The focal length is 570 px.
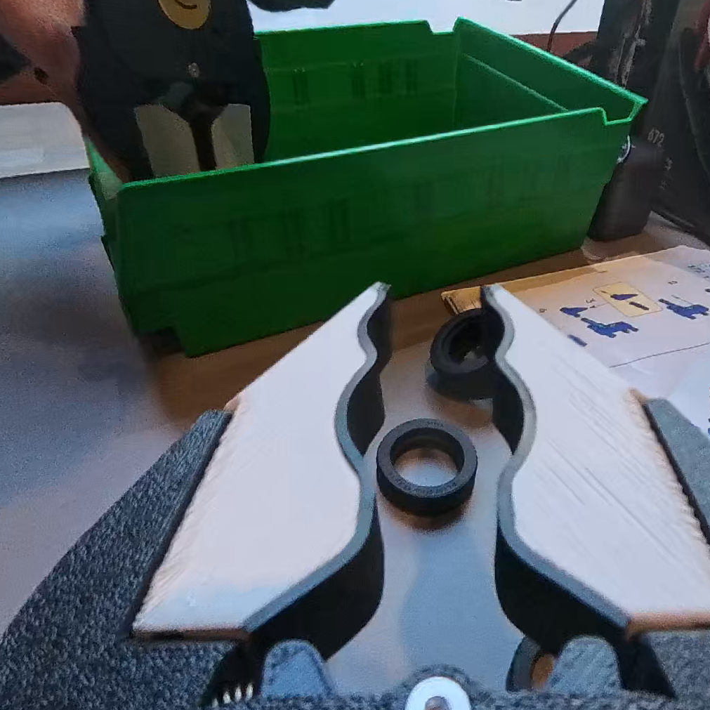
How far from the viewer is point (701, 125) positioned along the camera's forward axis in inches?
13.86

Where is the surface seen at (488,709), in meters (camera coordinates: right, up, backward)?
(0.013, -0.032, -0.051)

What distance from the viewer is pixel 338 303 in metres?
0.32

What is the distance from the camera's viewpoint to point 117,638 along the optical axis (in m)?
0.07

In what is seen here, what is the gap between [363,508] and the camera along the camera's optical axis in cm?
7.8

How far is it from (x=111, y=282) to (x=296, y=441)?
31.3 centimetres

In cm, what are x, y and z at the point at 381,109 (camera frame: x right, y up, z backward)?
(2.6, 20.1, -45.9)

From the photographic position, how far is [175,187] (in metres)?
0.24

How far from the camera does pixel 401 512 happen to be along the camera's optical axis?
0.772 ft

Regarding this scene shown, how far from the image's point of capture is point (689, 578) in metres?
0.06

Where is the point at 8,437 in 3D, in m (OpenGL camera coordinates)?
(-0.149, -0.036, -0.281)

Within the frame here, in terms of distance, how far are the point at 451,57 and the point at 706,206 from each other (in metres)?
0.24

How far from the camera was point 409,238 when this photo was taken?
0.31 metres

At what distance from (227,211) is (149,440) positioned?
109 mm

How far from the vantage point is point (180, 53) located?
27.0cm
